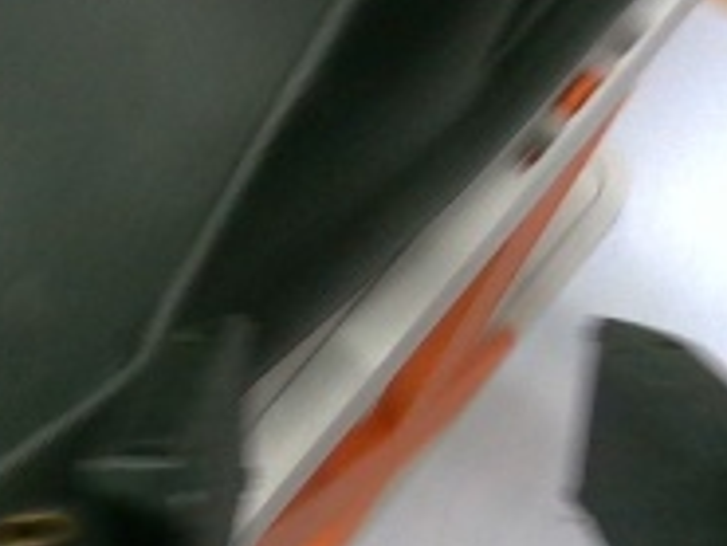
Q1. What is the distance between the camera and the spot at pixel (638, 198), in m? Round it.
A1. 0.33 m, roughly.

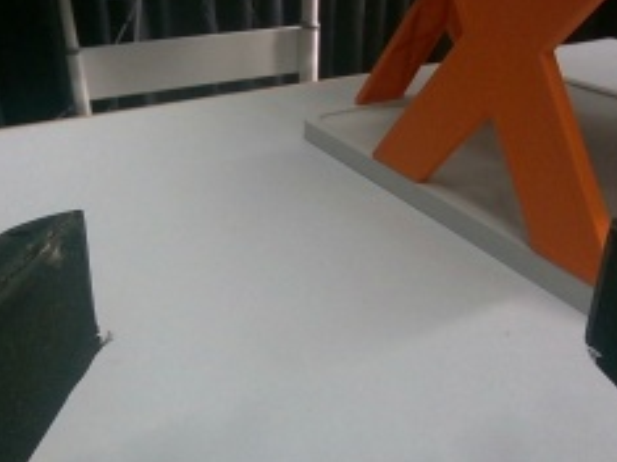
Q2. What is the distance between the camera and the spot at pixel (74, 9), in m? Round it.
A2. 2.01 m, roughly.

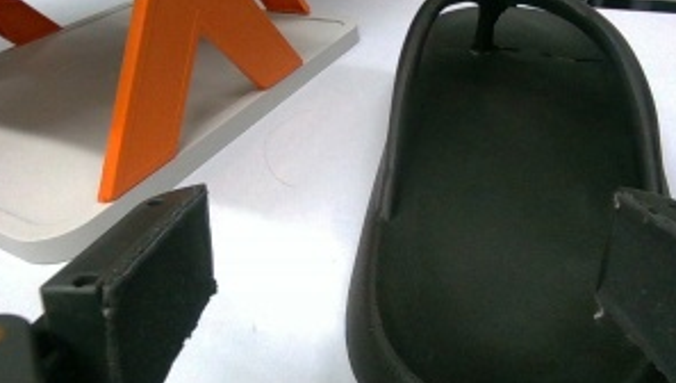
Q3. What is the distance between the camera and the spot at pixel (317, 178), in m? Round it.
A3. 0.22 m, roughly.

